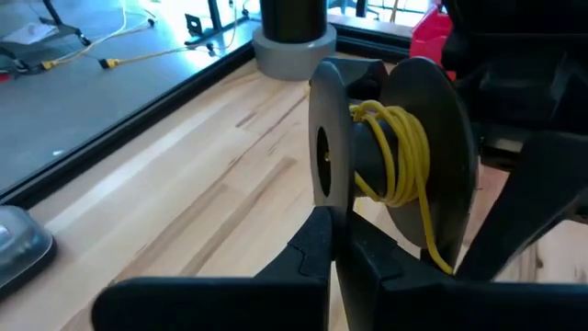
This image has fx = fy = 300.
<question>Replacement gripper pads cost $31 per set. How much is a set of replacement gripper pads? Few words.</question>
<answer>$31 per set</answer>
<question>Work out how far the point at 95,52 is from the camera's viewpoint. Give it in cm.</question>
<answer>237.4 cm</answer>
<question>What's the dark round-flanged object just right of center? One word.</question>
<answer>Spool</answer>
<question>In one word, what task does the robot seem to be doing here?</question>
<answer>Grasping</answer>
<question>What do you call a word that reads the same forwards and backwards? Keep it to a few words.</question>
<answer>A palindrome</answer>
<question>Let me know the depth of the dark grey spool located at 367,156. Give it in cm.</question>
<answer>11.3 cm</answer>
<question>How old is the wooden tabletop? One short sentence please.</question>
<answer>I can't tell its age from the photo.</answer>
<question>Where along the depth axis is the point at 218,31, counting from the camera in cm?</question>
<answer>257.6 cm</answer>
